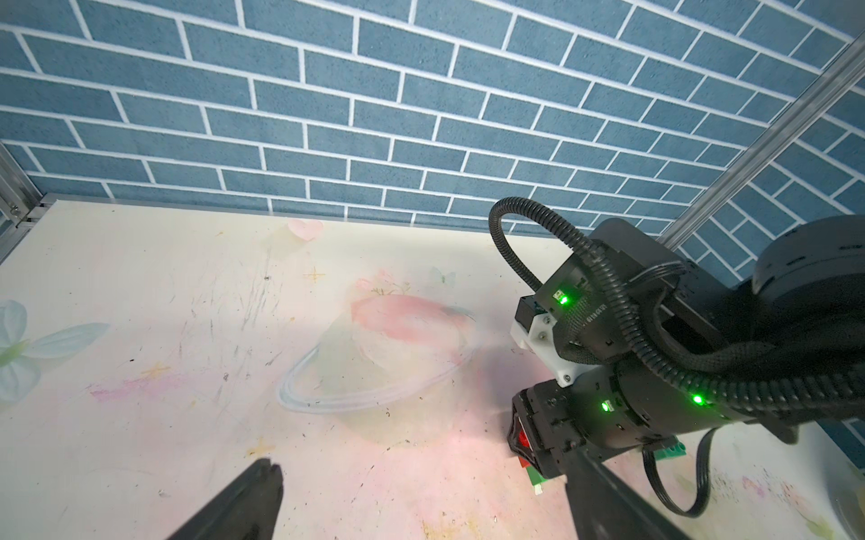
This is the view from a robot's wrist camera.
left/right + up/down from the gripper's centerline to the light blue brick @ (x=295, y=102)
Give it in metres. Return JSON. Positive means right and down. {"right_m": -0.165, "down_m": -0.113}
